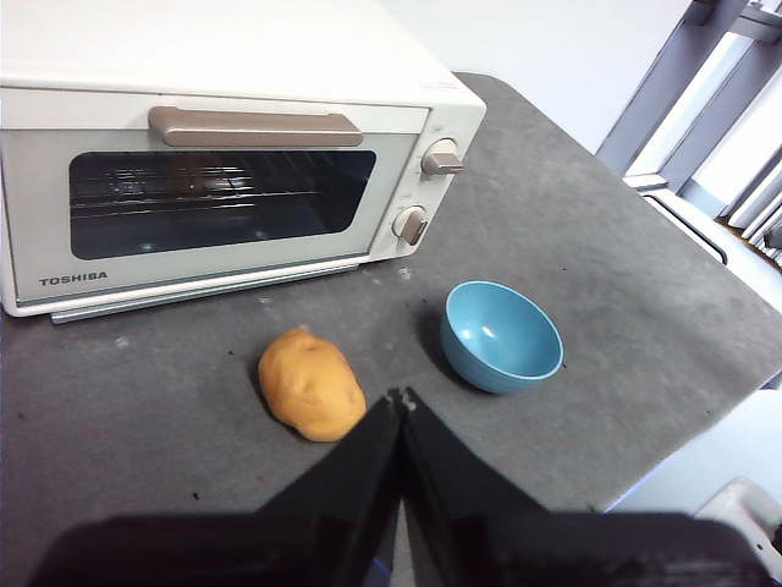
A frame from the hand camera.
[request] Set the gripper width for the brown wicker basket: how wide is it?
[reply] no brown wicker basket visible
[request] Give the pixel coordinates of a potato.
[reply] (312, 383)
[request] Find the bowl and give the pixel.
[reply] (501, 336)
